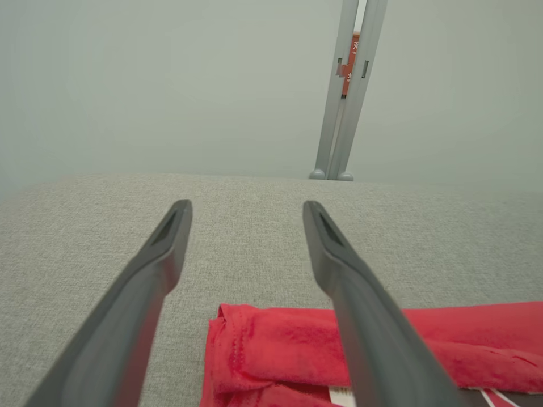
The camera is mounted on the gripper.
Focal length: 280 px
the metal post at <352, 84> observed depth (millimetres): 610
pixel <115, 382> observed depth (millimetres): 52
pixel <450, 329> observed depth (millimetres): 193
